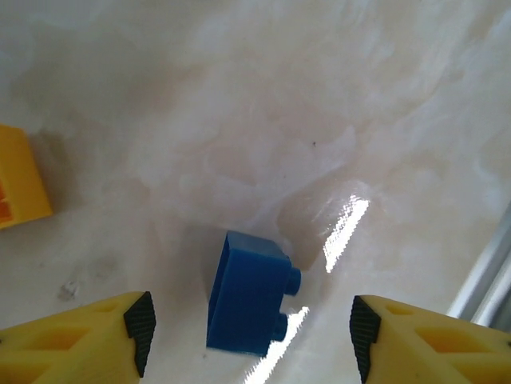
Q: fingertip offset to the blue lego at (247, 292) in gripper frame? In m, please. Count right and down and forward as positive. -> -0.002, -0.005, +0.002
Q: fingertip offset to the orange lego at (20, 181) in gripper frame? In m, please. Positive means right and down and forward. -> -0.074, -0.033, +0.021
